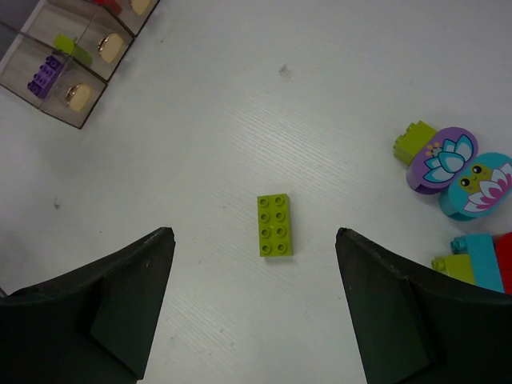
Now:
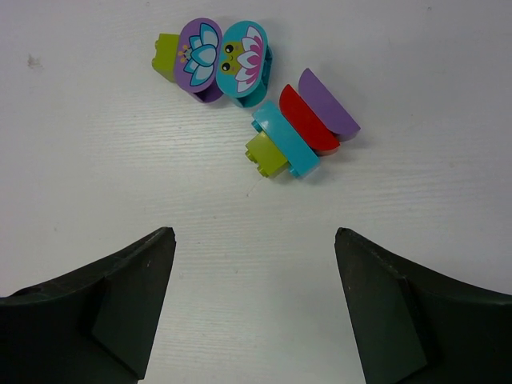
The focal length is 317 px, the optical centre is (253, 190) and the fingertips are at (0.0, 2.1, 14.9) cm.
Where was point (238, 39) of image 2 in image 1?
[490, 167]
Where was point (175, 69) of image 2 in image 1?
[417, 156]
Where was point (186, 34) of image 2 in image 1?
[443, 134]
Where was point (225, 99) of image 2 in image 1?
[435, 199]
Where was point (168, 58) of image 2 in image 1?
[415, 144]
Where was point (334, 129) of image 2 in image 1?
out of view
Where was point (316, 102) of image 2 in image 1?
out of view
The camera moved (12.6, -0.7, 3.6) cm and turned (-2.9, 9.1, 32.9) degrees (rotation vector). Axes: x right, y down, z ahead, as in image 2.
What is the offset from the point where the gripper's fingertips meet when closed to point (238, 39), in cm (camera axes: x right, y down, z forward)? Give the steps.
Match in image 1: (490, 167)
Lens distortion: small
With the camera's turn undone = (490, 167) rotated by (2.9, -9.1, -32.9) degrees = (375, 52)
Shift in x = 375 - 238 = 137 px
Pixels from centre = 375 - 253 = 122 px
Depth = (focal length * move right - pixels from centre * move ahead) / shift = (317 * 12.6 - 122 * 3.6) / 137 = (3994.2 - 439.2) / 137 = 3555 / 137 = 25.9 cm
Right of the camera ≈ -1.2 cm
Down from the camera ≈ -12.5 cm
Offset = (right, down, depth) - fingertips = (-1.2, -12.5, 25.9) - (0.0, 2.1, 14.9) = (-1.2, -14.6, 11.0) cm
Is that point where the fingertips would close? no
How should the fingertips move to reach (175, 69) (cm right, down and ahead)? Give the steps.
Match in image 1: (417, 156)
Lens distortion: small
With the camera's turn undone = (417, 156) rotated by (2.9, -9.1, -32.9) degrees = (316, 76)
Shift in x = 316 - 175 = 141 px
Pixels from centre = 316 - 253 = 63 px
Depth = (focal length * move right - pixels from centre * move ahead) / shift = (317 * 12.6 - 63 * 3.6) / 141 = (3994.2 - 226.8) / 141 = 3767.4 / 141 = 26.7 cm
Right of the camera = (x - centre x) * depth / focal length = (175 - 253) * 26.7 / 317 = -6.6 cm
Down from the camera = (y - centre y) * depth / focal length = (69 - 190) * 26.7 / 317 = -10.2 cm
Offset = (right, down, depth) - fingertips = (-6.6, -10.2, 26.7) - (0.0, 2.1, 14.9) = (-6.6, -12.3, 11.8) cm
Is that point where the fingertips would close? no
